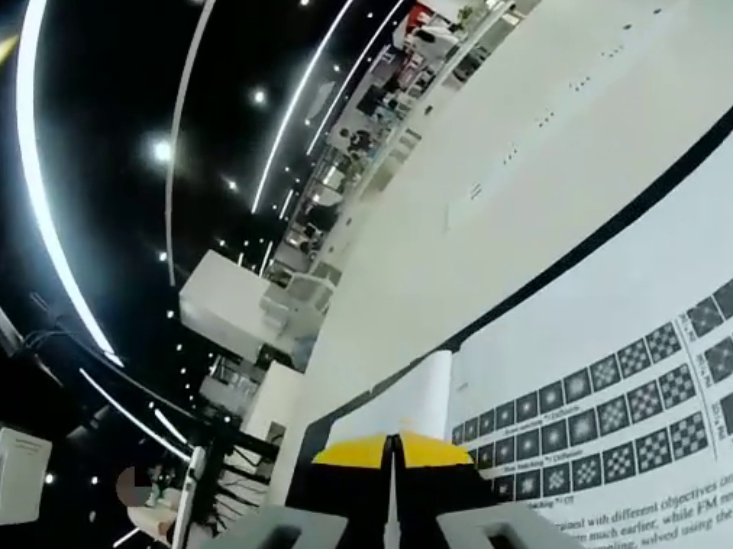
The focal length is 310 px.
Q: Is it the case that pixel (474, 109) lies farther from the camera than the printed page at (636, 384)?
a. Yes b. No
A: a
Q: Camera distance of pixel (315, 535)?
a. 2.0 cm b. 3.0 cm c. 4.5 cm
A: c
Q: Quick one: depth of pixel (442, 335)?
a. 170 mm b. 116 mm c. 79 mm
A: a
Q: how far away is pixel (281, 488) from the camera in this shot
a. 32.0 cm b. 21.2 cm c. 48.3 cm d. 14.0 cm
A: a
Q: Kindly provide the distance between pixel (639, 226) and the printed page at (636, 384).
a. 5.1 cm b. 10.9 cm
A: a
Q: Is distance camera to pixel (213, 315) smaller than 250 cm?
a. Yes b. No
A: b
